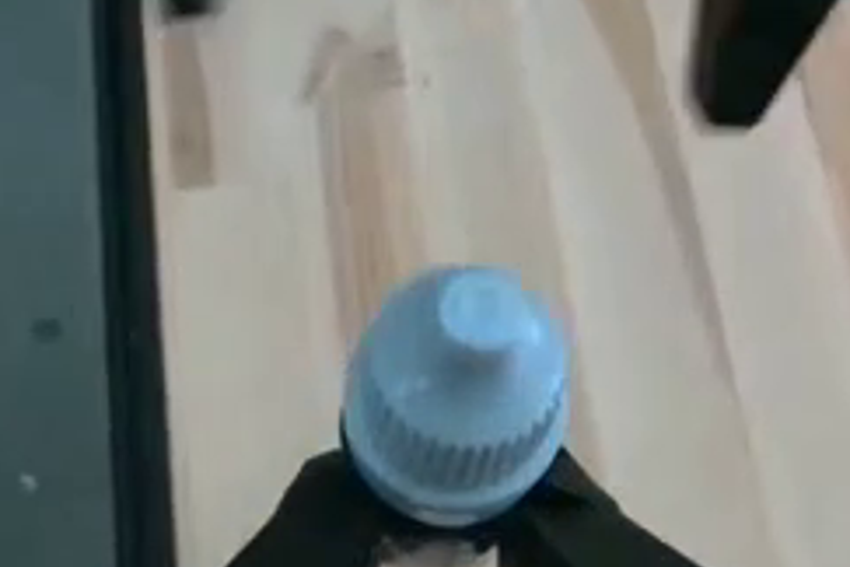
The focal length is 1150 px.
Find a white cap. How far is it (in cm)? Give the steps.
Location: (452, 397)
Endpoints: (344, 397), (568, 397)
Size in the image = 568 - 344 = 224 px
Actual size ≈ 1.7 cm
Depth = focal length · actual size / size in the image = 1150 · 1.7 / 224 = 8.7 cm
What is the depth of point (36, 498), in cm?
131.9
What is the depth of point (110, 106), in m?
0.437
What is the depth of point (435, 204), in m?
0.400
